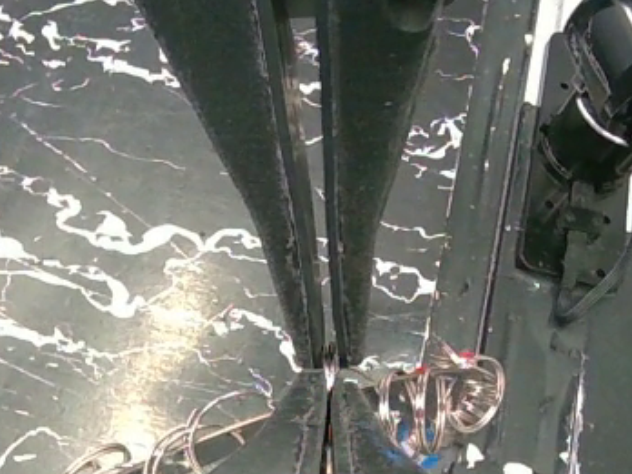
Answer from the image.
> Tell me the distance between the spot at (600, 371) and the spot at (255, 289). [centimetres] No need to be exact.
About 22cm apart.
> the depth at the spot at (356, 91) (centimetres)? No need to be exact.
I'd say 11cm.
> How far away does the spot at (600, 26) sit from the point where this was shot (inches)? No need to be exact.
Somewhere near 15in.
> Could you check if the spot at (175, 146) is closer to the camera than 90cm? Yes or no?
yes
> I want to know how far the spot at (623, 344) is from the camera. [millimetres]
441mm, roughly.
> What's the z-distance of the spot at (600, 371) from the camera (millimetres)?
Depth: 431mm.
